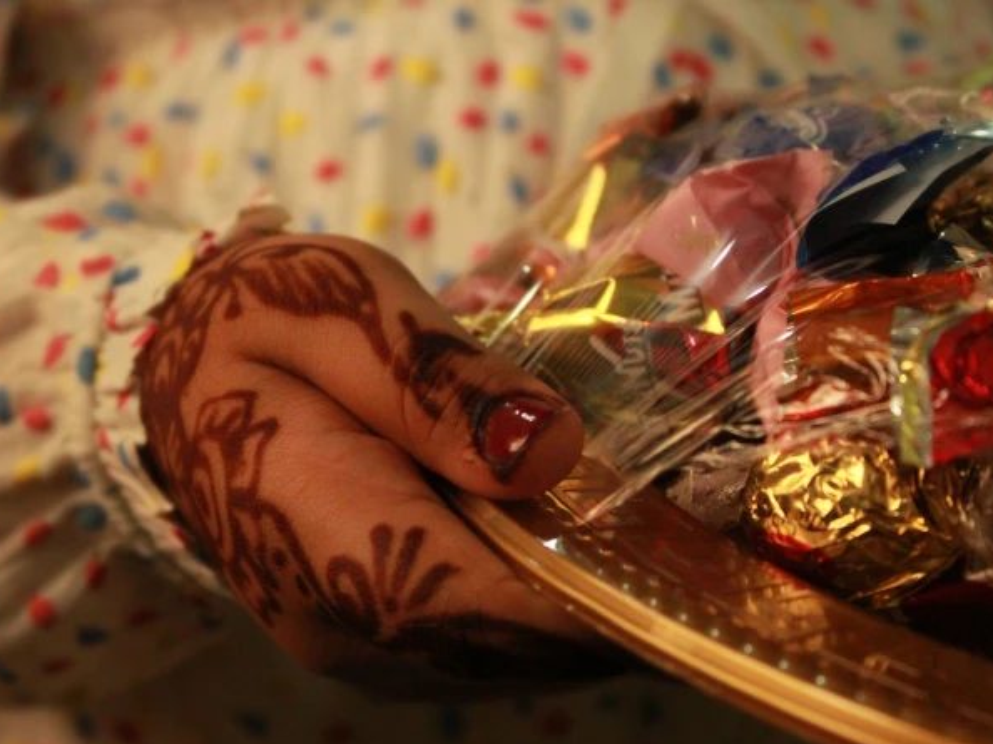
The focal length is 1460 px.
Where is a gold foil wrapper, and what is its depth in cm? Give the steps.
Location: (851, 519)
Edges: (748, 487), (960, 552)
Size in the image = sqrt((960 - 748)^2 + (552 - 487)^2) = 222 px
True size: about 3.5 cm
Distance = focal length * true size / size in the image = 1460 * 3.5 / 222 = 23.0 cm
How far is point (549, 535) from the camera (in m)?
0.231
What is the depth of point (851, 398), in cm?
22.9
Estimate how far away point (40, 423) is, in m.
0.334
